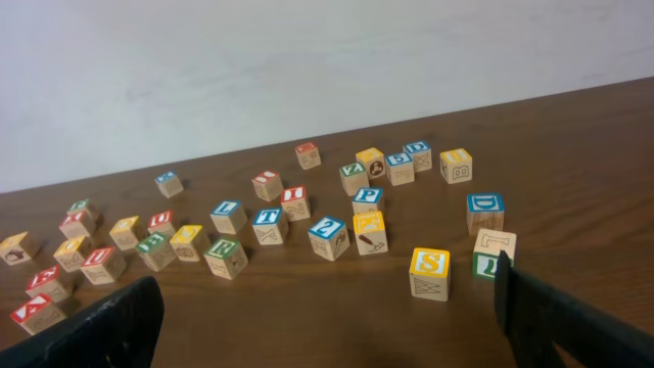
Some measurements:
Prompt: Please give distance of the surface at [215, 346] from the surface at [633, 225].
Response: It comes to 393 millimeters.

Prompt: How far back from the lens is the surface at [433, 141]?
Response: That's 517 millimeters.

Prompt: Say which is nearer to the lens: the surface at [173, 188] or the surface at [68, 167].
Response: The surface at [173, 188] is closer.

